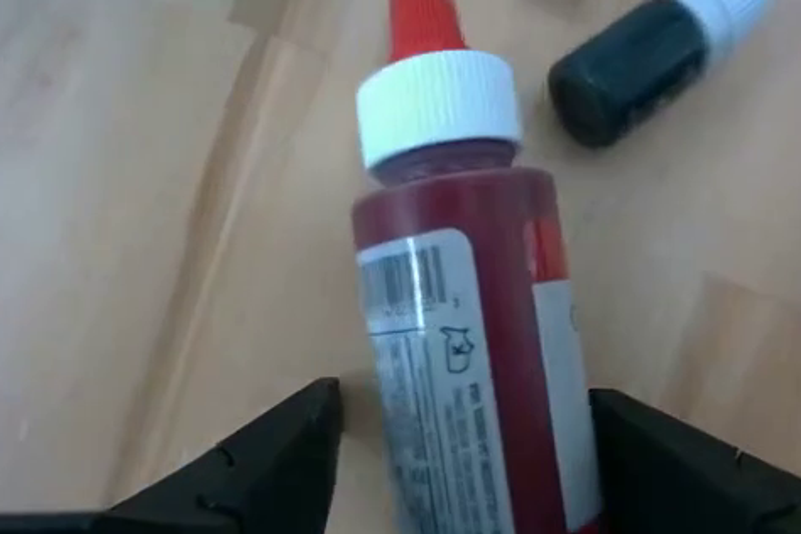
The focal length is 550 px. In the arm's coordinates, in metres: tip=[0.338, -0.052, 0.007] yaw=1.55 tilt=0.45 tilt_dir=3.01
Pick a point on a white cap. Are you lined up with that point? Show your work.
White cap: pixel (436, 98)
Spot straight below the gripper: (464, 405)
Offset right in the image ≈ -0.008 m
Offset up in the image ≈ 0.049 m
Image right, in the arm's axes = (cos(yaw), sin(yaw)) = (cos(1.55), sin(1.55)) = (0.021, 1.000)
Image up, in the arm's axes = (-sin(yaw), cos(yaw)) = (-1.000, 0.021)
Move = offset right × image right + offset up × image up = -0.008 × (0.021, 1.000) + 0.049 × (-1.000, 0.021) = (-0.049, -0.007) m
Target = tip + move = (0.338, -0.052) + (-0.049, -0.007) = (0.289, -0.059) m
Length of the move = √((-0.049)² + (-0.007)²) = 0.049 m
Lined up (within 0.02 m)? 0.049 ≥ 0.02, so no
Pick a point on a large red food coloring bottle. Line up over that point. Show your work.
Large red food coloring bottle: pixel (460, 239)
Spot straight below the gripper: (464, 405)
Offset right in the image ≈ -0.005 m
Offset up in the image ≈ 0.026 m
Image right, in the arm's axes = (cos(yaw), sin(yaw)) = (cos(1.55), sin(1.55)) = (0.021, 1.000)
Image up, in the arm's axes = (-sin(yaw), cos(yaw)) = (-1.000, 0.021)
Move = offset right × image right + offset up × image up = -0.005 × (0.021, 1.000) + 0.026 × (-1.000, 0.021) = (-0.026, -0.004) m
Target = tip + move = (0.338, -0.052) + (-0.026, -0.004) = (0.312, -0.056) m
Length of the move = √((-0.026)² + (-0.004)²) = 0.026 m
Lined up before the move (within 0.02 m)? 0.026 ≥ 0.02, so no
